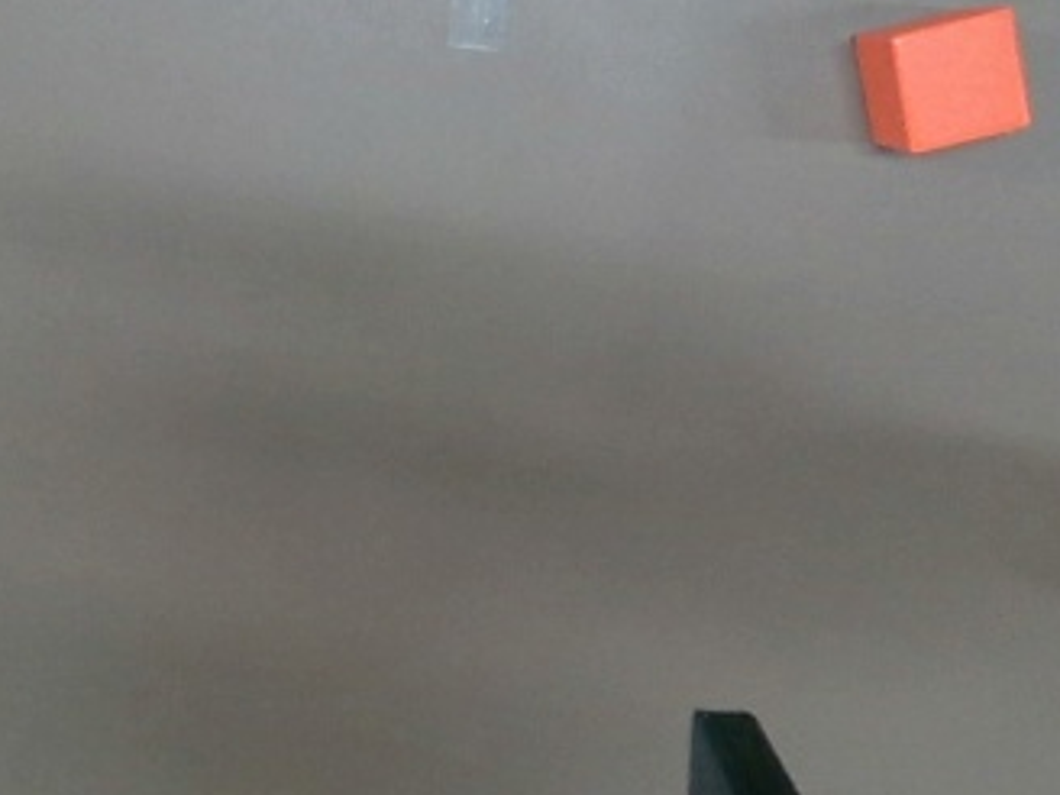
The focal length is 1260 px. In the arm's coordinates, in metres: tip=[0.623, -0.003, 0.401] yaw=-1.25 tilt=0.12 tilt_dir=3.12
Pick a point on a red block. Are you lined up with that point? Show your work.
Red block: at (945, 75)
Where the gripper would land: (418, 221)
Offset right in the image ≈ 0.213 m
Offset up in the image ≈ 0.064 m
Image right, in the arm's axes = (cos(yaw), sin(yaw)) = (cos(-1.25), sin(-1.25)) = (0.315, -0.949)
Image up, in the arm's axes = (-sin(yaw), cos(yaw)) = (0.949, 0.315)
Move = offset right × image right + offset up × image up = 0.213 × (0.315, -0.949) + 0.064 × (0.949, 0.315) = (0.128, -0.182) m
Target = tip + move = (0.623, -0.003) + (0.128, -0.182) = (0.751, -0.185) m
Distance to move = √(0.128² + (-0.182)²) = 0.223 m
Lined up (within 0.02 m)? 0.223 ≥ 0.02, so no
